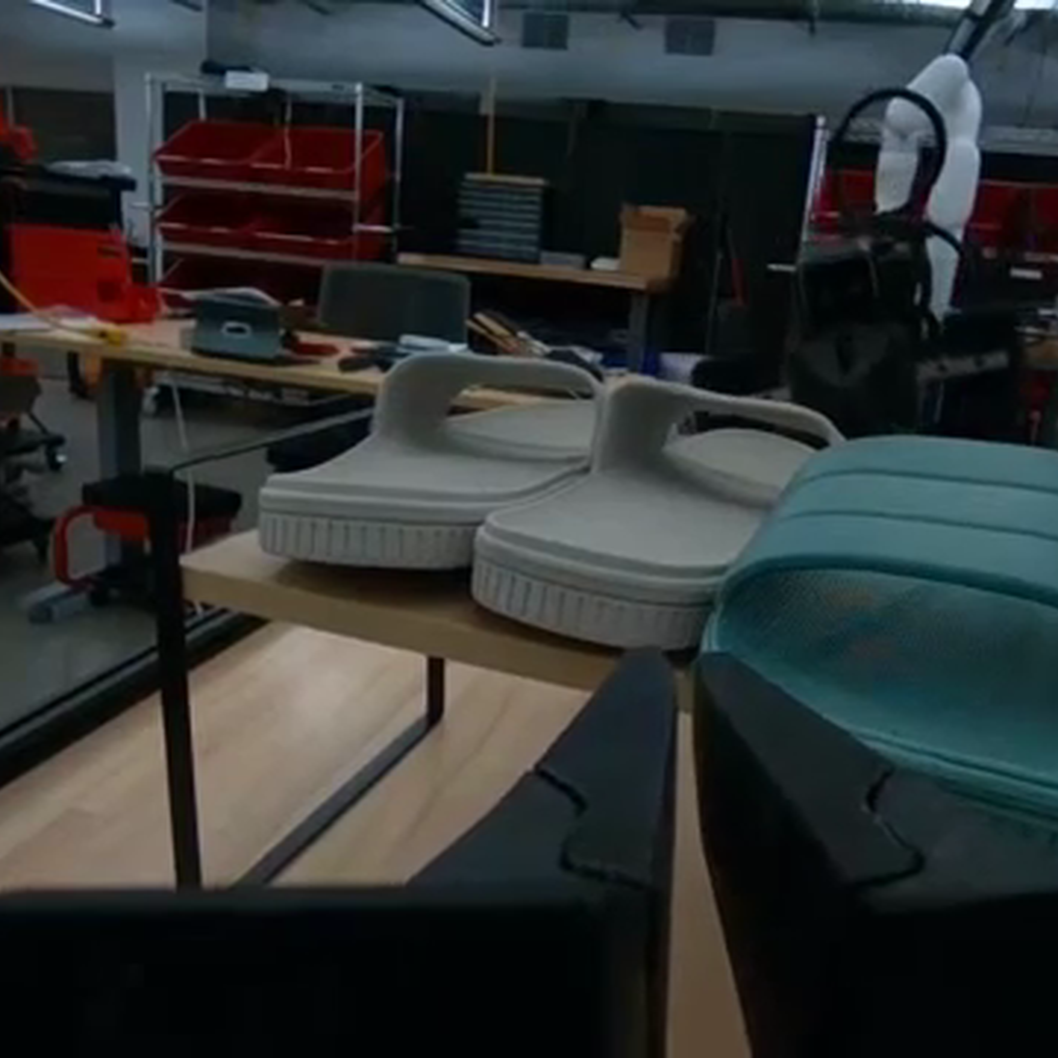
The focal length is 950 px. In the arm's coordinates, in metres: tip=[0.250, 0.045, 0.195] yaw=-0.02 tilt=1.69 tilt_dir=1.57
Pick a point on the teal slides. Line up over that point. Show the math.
Teal slides: at (977, 615)
Going straight down, the gripper lands: below the picture
Gap right in the picture ~ 0.080 m
Gap up in the picture ~ 0.108 m
Picture right, in the arm's axes = (cos(yaw), sin(yaw)) = (cos(-0.02), sin(-0.02)) = (1.000, -0.020)
Picture up, in the arm's axes = (-sin(yaw), cos(yaw)) = (0.020, 1.000)
Move = gap right * picture right + gap up * picture up = 0.080 * (1.000, -0.020) + 0.108 * (0.020, 1.000) = (0.082, 0.106) m
Goal = tip + move = (0.250, 0.045) + (0.082, 0.106) = (0.332, 0.151) m
Length of the move = sqrt(0.082**2 + 0.106**2) = 0.134 m
Lined up to begin with (within 0.02 m)? 0.134 >= 0.02, so no
